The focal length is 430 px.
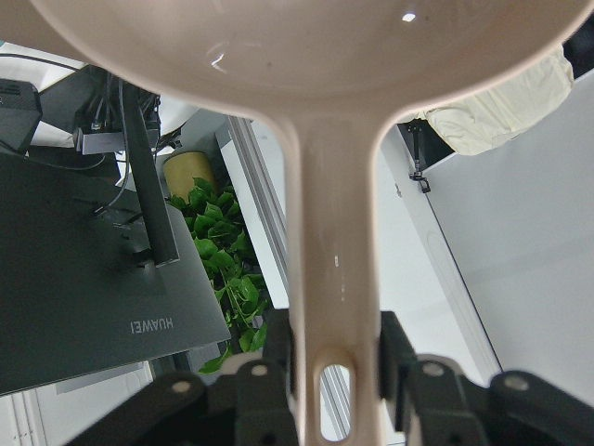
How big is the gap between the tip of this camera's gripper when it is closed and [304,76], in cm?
10.9

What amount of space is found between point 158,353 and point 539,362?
1519mm

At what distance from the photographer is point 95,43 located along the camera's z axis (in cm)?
14.4

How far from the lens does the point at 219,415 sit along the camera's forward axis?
101mm

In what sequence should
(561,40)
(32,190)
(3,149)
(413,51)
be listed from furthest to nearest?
(3,149) > (32,190) > (413,51) > (561,40)

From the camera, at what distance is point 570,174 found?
1.434 meters

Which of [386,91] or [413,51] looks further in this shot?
[413,51]

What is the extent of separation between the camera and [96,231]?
673 millimetres

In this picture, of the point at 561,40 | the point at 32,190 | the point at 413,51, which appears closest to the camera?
the point at 561,40

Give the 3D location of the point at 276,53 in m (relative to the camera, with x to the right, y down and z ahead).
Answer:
(-0.013, -0.074, 0.191)

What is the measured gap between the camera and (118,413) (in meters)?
0.091

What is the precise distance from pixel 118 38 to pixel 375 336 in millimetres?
143

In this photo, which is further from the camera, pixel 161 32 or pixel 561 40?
pixel 161 32

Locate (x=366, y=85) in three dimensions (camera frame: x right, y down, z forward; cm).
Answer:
(2.7, -6.0, 19.0)

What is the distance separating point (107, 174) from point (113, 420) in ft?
2.985

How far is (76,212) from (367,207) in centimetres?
63.2

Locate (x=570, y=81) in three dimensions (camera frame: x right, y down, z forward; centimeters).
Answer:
(78.5, -41.5, 127.5)

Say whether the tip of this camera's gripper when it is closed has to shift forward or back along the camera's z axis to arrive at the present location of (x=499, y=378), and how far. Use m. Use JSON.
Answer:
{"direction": "back", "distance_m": 0.055}

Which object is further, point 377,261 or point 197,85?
point 197,85

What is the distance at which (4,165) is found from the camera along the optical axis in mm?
587

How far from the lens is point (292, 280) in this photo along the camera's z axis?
0.146 metres

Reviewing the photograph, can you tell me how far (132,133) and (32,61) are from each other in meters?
0.171

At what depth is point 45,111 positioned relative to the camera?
744 mm

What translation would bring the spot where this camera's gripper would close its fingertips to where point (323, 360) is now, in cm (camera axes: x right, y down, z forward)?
(-0.5, 0.6, -1.7)

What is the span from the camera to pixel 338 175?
14.5cm

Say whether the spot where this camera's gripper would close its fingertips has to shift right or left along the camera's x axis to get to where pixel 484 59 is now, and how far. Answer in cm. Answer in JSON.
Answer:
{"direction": "right", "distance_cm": 5.7}

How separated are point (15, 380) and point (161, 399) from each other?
45.2 centimetres
